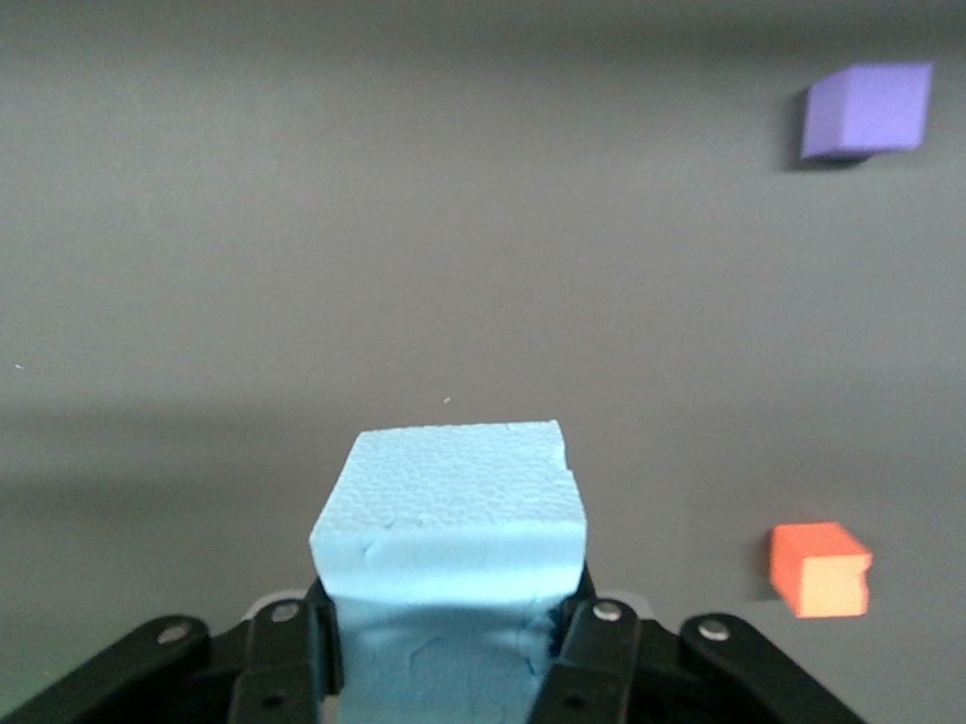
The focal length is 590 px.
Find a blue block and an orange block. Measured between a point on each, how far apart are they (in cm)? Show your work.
Blue block: at (450, 504), depth ≈ 14.0 cm
Orange block: at (820, 567), depth ≈ 53.0 cm
Gap in the image plane ≈ 34.9 cm
Depth gap = 53.0 - 14.0 = 39.0 cm
Distance = sqrt(gap in the image plane^2 + depth gap^2) = sqrt(34.9^2 + 39.0^2) = 52.3 cm
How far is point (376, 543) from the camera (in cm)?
13.1
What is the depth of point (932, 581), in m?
0.597
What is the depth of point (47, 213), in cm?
53.9
